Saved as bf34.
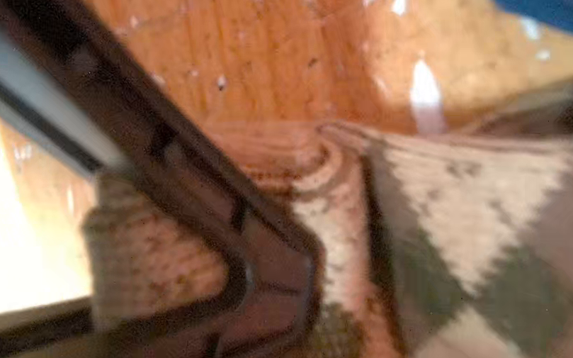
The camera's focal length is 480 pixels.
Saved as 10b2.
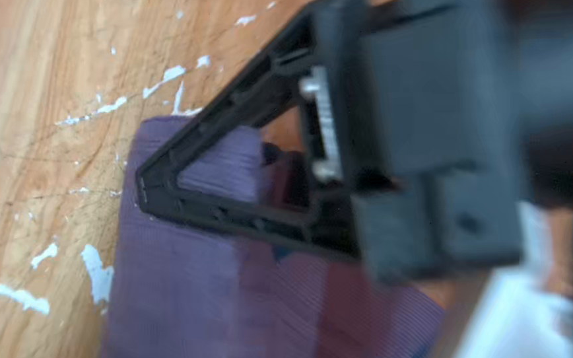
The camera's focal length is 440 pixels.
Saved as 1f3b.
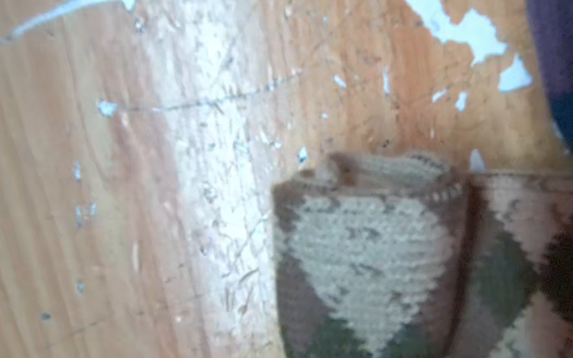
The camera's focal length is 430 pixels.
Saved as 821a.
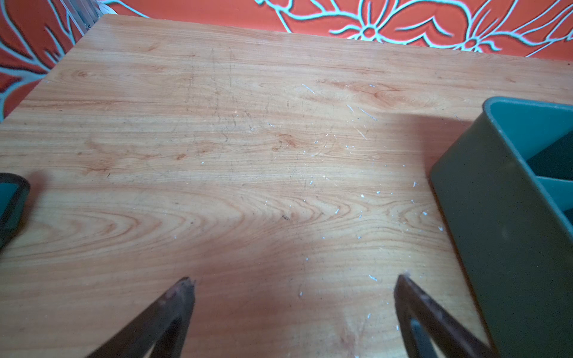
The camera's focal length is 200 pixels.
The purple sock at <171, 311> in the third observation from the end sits 5.4 inches from the camera.
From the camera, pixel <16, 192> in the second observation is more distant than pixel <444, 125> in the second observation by 1.7 inches.
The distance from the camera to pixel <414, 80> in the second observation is 3.7 inches.
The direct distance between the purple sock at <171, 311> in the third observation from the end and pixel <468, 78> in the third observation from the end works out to 4.0 inches.
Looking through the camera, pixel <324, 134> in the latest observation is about 9.6 inches away.
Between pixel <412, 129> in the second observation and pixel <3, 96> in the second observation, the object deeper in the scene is pixel <3, 96> in the second observation.
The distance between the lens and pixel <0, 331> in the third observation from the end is 5.1 inches.
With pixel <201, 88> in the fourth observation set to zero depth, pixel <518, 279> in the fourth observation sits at -5.0 inches.
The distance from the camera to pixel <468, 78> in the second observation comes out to 3.6 inches.
